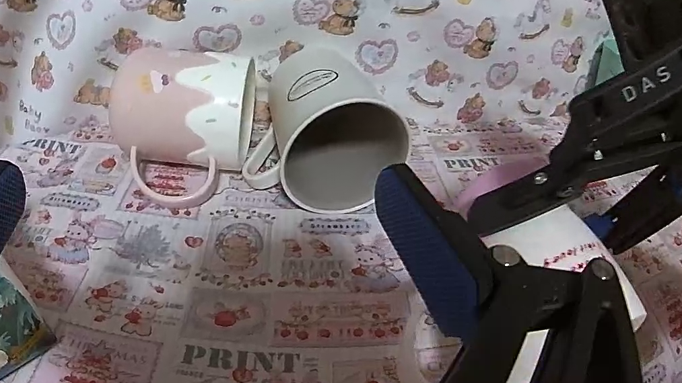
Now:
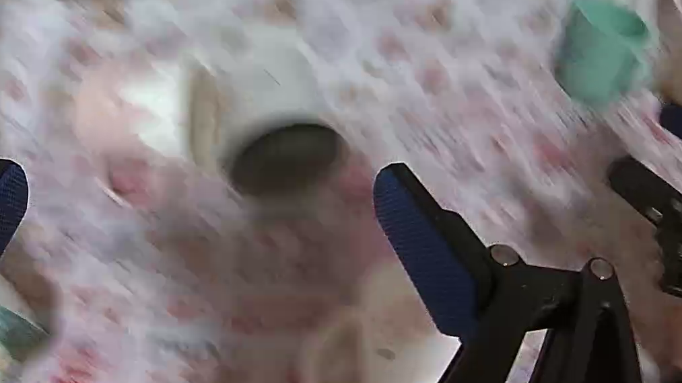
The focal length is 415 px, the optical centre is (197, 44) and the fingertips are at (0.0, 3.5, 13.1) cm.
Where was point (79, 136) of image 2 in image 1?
[104, 125]
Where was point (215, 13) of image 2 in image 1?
[273, 12]
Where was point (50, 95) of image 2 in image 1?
[79, 81]
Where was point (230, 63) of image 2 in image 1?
[281, 66]
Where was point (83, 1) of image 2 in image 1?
out of view
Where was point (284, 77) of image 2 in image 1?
[344, 75]
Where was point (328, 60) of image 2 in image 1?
[375, 76]
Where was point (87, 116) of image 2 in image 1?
[120, 102]
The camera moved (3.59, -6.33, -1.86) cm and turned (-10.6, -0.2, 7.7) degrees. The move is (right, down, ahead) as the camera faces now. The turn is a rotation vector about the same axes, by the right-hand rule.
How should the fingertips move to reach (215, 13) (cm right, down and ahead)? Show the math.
In image 1: (273, 12)
Lens distortion: small
Without the rotation = (273, 12) rotated by (10.6, 0.2, -7.7) degrees = (267, -78)
Shift in y = -78 - 13 = -91 px
Pixels from centre = -78 - 44 = -122 px
Depth = (focal length × move down - pixels from centre × move ahead) / shift = (415 × (-6.33) - (-122) × (-1.86)) / (-91) = (-2626.95 - 226.92) / (-91) = -2853.87 / (-91) = 31.4 cm
Right of the camera = (x - centre x) × depth / focal length = (215 - 197) × 31.4 / 415 = 1.4 cm
Down from the camera = (y - centre y) × depth / focal length = (13 - 44) × 31.4 / 415 = -2.3 cm
Offset = (right, down, depth) - fingertips = (1.4, -2.3, 31.4) - (0.0, 3.5, 13.1) = (1.4, -5.8, 18.3) cm
Would the fingertips close on that exact spot? no
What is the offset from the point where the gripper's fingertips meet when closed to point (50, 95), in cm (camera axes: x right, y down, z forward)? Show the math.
In image 1: (79, 81)
Lens distortion: small
Without the rotation = (79, 81) rotated by (10.6, 0.2, -7.7) degrees = (82, 20)
Shift in y = 20 - 95 = -75 px
Pixels from centre = 20 - 44 = -24 px
Depth = (focal length × move down - pixels from centre × move ahead) / shift = (415 × (-6.33) - (-24) × (-1.86)) / (-75) = (-2626.95 - 44.64) / (-75) = -2671.59 / (-75) = 35.6 cm
Right of the camera ≈ -13.3 cm
Down from the camera ≈ 4.5 cm
Offset = (right, down, depth) - fingertips = (-13.3, 4.5, 35.6) - (0.0, 3.5, 13.1) = (-13.3, 1.0, 22.5) cm
Would the fingertips close on that exact spot? no
